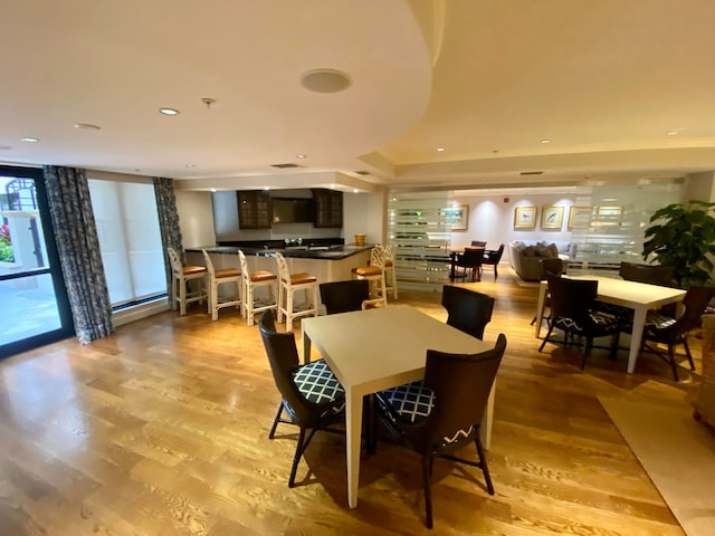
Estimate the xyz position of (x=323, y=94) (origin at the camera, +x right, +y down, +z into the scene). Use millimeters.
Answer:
(-169, -864, 1487)

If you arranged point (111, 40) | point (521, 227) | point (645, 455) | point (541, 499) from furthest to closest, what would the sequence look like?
point (521, 227) > point (645, 455) > point (541, 499) > point (111, 40)

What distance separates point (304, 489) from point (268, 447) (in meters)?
0.44

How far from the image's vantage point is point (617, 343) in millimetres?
3295

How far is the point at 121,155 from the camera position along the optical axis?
297cm

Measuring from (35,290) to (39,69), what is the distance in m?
3.99

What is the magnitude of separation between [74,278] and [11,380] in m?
1.27

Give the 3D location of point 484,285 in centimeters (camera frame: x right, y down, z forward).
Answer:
(288, 39, 679)

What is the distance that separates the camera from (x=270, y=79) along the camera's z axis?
1.33 m

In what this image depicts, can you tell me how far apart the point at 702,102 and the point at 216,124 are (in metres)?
3.76

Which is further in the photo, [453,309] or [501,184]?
[501,184]

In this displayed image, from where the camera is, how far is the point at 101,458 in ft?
6.43

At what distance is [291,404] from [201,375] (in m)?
1.75

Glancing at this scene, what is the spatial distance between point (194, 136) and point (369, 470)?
8.66ft

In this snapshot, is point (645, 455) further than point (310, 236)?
No

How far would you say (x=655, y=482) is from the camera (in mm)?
1766

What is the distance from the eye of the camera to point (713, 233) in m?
3.80

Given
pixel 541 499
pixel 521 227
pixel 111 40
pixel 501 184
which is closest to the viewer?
pixel 111 40

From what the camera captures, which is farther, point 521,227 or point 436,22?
point 521,227

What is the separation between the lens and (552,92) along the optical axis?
220 centimetres

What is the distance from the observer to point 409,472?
1.85 meters

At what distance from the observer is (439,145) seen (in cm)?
387

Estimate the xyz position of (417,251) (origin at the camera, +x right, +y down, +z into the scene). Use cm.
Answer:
(131, -36, 657)
